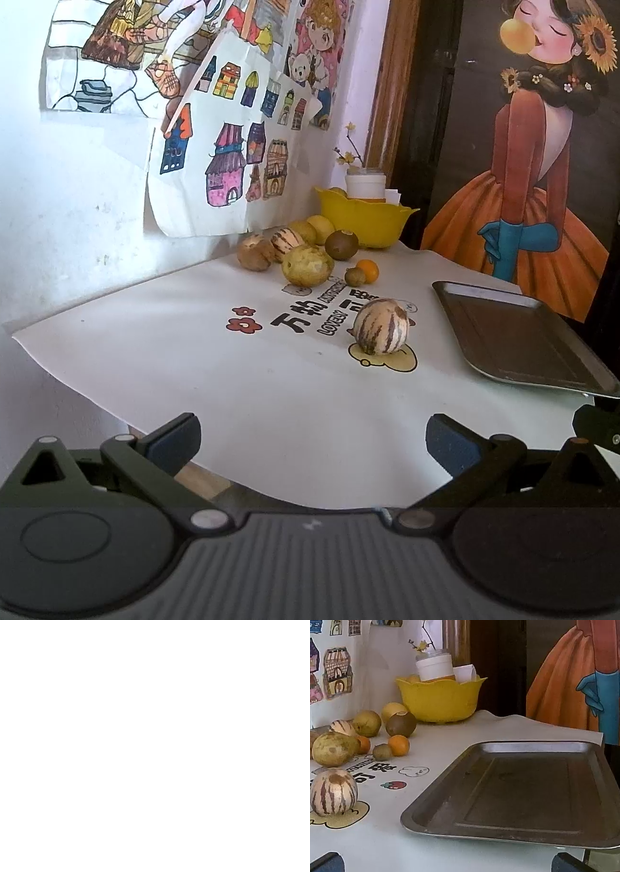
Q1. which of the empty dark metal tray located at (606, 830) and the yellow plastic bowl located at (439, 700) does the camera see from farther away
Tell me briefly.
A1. Farther: the yellow plastic bowl

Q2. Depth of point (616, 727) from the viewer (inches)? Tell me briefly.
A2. Somewhere near 35 in.

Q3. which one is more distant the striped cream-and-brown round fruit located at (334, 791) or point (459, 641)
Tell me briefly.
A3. Looks like point (459, 641).

